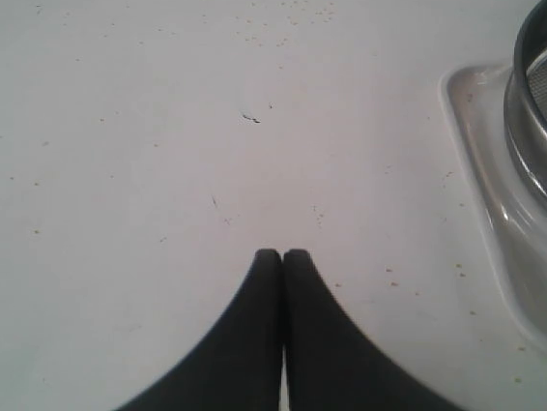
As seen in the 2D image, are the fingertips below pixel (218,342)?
No.

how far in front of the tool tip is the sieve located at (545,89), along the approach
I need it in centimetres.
About 19.0 cm.

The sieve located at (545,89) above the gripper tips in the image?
Yes.

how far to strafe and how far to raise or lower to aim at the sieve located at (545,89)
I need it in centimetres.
16.4 cm right, then 0.7 cm up.

